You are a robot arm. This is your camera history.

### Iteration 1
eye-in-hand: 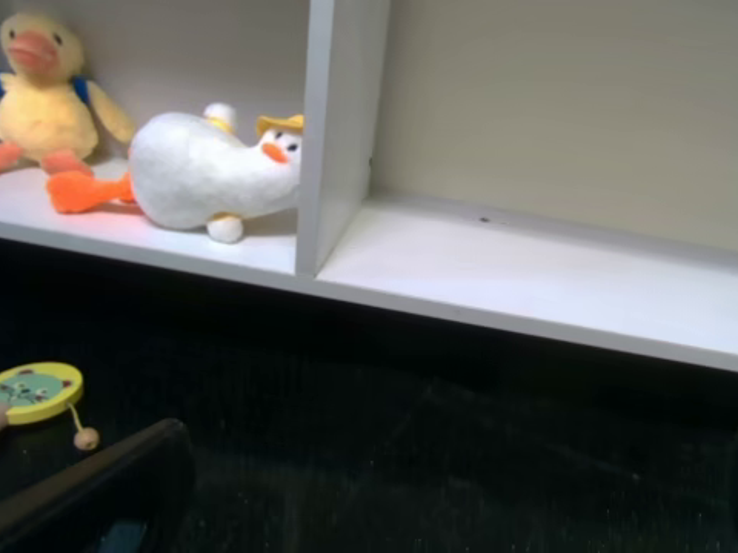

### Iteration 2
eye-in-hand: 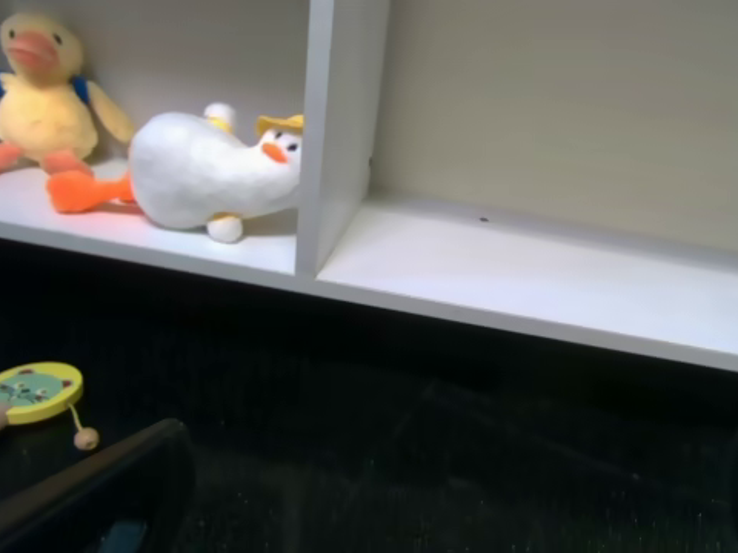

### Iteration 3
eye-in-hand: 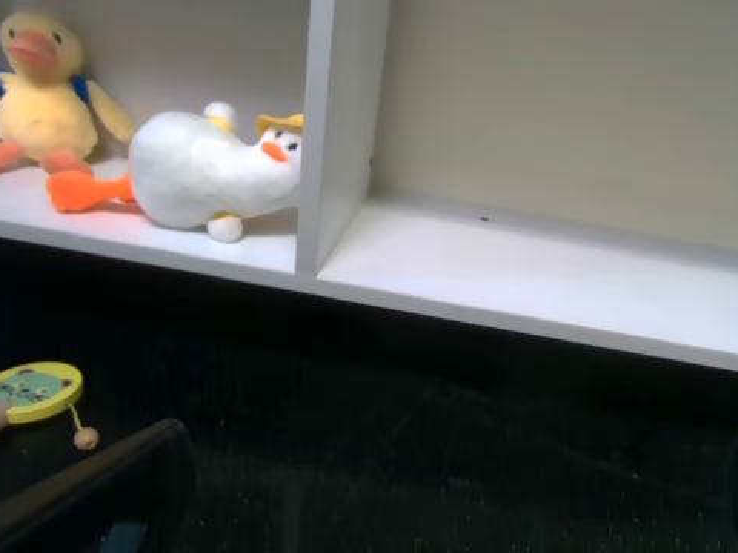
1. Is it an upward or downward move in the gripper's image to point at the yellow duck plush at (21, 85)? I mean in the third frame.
up
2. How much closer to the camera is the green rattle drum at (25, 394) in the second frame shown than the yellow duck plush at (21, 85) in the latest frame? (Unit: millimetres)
83 mm
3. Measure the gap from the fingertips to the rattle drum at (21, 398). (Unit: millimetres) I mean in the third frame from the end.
approximately 305 mm
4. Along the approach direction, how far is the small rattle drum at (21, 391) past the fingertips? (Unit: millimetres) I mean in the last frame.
approximately 148 mm
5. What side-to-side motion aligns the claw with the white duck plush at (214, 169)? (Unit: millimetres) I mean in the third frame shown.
140 mm to the left
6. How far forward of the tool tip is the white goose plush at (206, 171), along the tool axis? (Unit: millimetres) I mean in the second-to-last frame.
approximately 231 mm
